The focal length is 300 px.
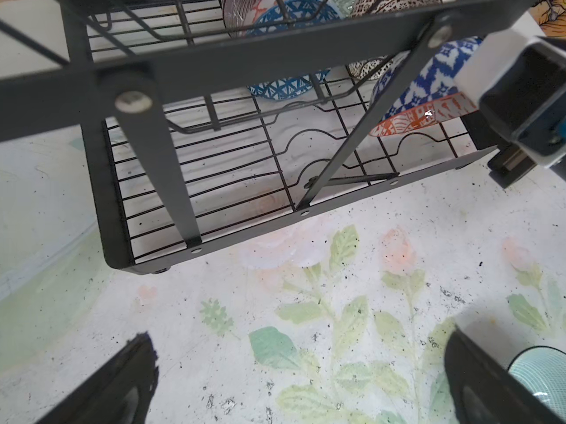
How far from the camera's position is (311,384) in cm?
28.7

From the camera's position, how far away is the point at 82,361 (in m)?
0.27

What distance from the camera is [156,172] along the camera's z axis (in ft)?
0.39

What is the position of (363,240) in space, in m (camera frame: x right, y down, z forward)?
(0.090, 0.028, 0.327)

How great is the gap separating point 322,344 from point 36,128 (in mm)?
278

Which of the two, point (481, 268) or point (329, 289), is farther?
point (481, 268)

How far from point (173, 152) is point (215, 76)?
0.04 metres

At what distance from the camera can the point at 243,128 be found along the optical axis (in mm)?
337

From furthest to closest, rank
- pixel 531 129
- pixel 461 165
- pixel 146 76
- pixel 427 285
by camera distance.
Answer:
pixel 461 165, pixel 427 285, pixel 531 129, pixel 146 76

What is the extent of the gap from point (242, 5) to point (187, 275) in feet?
0.82

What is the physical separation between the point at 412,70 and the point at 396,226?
0.25 meters

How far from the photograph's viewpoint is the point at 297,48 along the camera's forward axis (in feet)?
0.27

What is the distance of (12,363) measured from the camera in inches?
10.34

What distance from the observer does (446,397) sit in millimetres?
300

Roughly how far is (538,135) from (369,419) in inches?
10.69

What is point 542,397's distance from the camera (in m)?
0.29

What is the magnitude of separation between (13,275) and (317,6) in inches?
13.65

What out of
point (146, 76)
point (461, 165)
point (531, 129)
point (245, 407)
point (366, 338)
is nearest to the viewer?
point (146, 76)

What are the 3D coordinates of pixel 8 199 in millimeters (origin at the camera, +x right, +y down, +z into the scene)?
(-252, -13, 290)

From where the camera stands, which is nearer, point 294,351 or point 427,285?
point 294,351

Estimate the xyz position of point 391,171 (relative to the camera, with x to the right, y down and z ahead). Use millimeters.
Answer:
(133, -47, 352)

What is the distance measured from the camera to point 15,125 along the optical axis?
75 millimetres

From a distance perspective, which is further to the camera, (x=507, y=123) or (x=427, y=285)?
(x=427, y=285)
